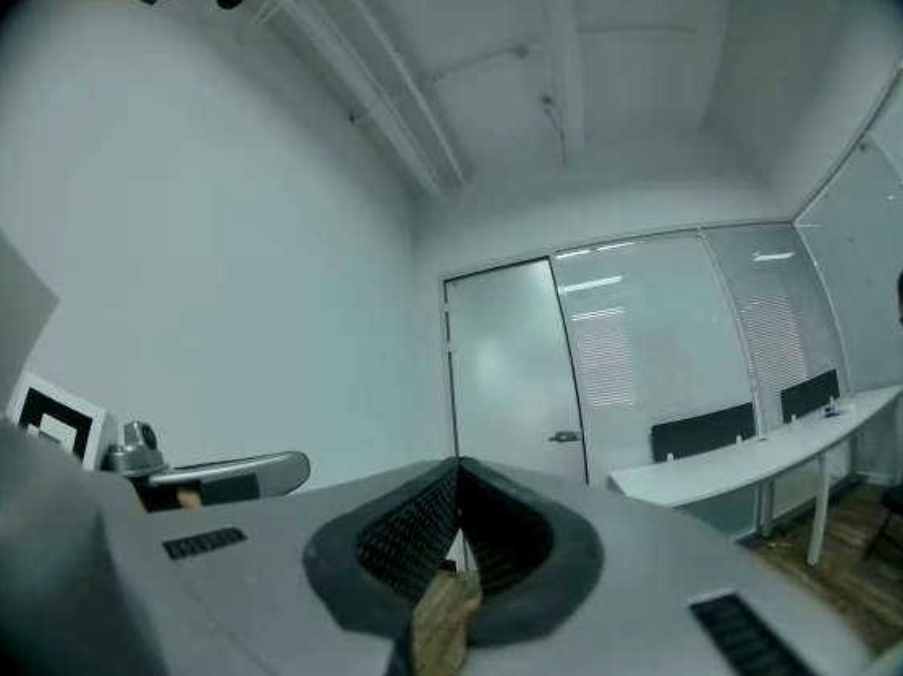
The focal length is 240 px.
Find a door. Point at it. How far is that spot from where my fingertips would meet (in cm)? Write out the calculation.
Where the fingertips would meet: pixel (447, 449), depth ≈ 10.7 cm
Door: pixel (513, 376), depth ≈ 171.2 cm
Ahead = object depth - fingertip depth = 171.2 - 10.7 = 160.5 cm
Right of the fingertips ≈ 37.0 cm
Down from the fingertips ≈ 24.3 cm
Distance = √(ahead² + right² + down²) = √(160.5² + 37.0² + 24.3²) = 166.5 cm
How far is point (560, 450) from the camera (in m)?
1.477
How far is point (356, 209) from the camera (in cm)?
158.6
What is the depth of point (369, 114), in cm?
143.1
